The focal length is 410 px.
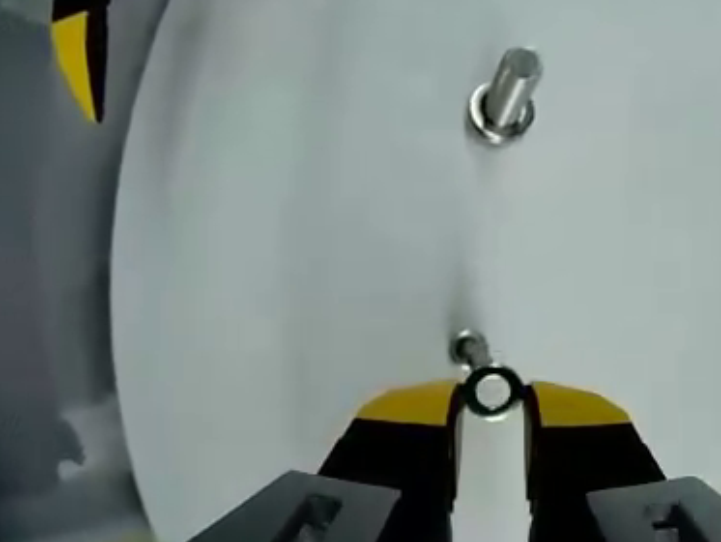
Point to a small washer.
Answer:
(491,391)

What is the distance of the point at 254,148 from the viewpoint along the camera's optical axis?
9.06 inches

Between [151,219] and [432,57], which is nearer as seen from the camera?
[432,57]

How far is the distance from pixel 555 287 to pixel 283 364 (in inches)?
6.07

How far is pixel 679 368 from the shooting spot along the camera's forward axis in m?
0.188

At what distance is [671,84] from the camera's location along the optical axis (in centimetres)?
19.4

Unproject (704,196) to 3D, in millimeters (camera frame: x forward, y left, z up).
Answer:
(189, -214, 41)

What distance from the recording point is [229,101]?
0.235m

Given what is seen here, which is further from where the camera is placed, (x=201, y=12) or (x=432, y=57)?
(x=201, y=12)

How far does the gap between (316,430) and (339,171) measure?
14.3cm

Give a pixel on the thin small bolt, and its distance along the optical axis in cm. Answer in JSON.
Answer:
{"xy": [466, 347], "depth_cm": 20.0}

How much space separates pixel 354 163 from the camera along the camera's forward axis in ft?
0.724

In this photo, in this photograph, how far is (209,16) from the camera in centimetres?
24.4

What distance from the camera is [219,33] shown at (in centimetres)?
24.1

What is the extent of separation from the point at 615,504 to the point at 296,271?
190mm

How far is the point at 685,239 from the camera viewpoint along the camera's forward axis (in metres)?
0.190

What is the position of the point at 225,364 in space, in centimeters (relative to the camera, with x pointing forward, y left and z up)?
(22.6, 8.0, -5.5)

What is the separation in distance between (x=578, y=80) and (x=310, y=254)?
191 millimetres

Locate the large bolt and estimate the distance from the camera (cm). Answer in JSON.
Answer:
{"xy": [505, 93], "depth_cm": 16.3}

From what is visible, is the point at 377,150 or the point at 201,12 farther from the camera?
the point at 201,12
